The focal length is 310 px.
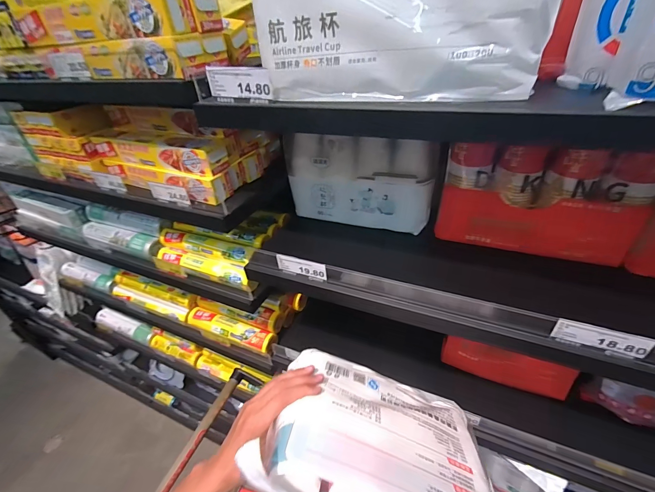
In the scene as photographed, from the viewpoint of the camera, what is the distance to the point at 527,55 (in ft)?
0.910

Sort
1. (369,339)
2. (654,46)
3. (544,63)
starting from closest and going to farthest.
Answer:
(654,46) < (544,63) < (369,339)

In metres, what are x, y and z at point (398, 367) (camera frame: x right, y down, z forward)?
(0.278, 0.475, 1.229)

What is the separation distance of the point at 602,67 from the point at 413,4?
0.178m

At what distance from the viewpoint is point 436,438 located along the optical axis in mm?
411

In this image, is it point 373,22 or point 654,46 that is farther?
point 373,22

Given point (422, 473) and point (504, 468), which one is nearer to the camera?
point (422, 473)

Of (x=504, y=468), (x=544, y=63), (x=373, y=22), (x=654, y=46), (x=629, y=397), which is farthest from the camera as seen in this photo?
(x=504, y=468)

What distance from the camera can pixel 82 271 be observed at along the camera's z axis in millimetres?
1033

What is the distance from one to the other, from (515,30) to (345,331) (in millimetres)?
1095

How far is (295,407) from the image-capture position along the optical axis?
382 millimetres

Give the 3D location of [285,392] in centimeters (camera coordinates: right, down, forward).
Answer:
(-5.4, 18.7, 40.2)

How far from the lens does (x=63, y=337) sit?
1616 millimetres

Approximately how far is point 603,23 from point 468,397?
2.288 feet

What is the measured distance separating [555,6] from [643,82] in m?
0.095

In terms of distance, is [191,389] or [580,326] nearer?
[580,326]

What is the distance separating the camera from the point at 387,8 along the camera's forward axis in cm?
28.8

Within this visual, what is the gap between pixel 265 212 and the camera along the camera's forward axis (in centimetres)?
74.6

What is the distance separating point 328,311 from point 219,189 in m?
0.773

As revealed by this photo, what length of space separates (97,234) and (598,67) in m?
1.000

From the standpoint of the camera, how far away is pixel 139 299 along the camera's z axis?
91.7 centimetres

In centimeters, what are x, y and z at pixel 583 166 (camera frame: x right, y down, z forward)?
(35.6, -11.0, 43.6)

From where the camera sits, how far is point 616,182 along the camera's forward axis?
0.428m
